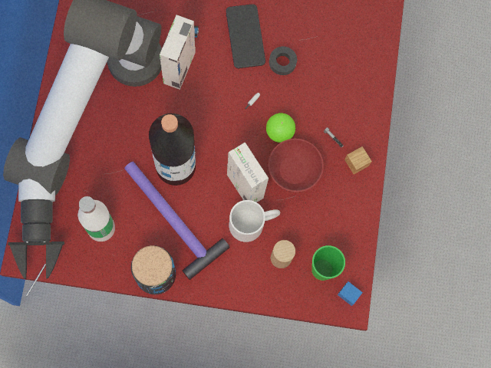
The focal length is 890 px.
what is distance between the jar near <153, 270> and the mug near <248, 220>
[meters] Round it. Digits only.
0.3
I want to know how far the mug near <248, 220> is from the camera. [meters] Round it. Digits only.
1.9
Relative to the camera, is point <173, 310> nearer than the jar near <153, 270>? Return a boolean.
false
The block near <350, 294> is how far from the camera, in meters? Round it. Digits only.
1.9
Determine whether point <228, 351> is located at a distance greater than 2 m from the camera. Return a boolean.
true
Is the camera closer to point <281, 129> than to point <461, 365>? Return a boolean.
true
Would you say point <259, 255> lies more than 0.84 m from where the camera is? Return a boolean.
true
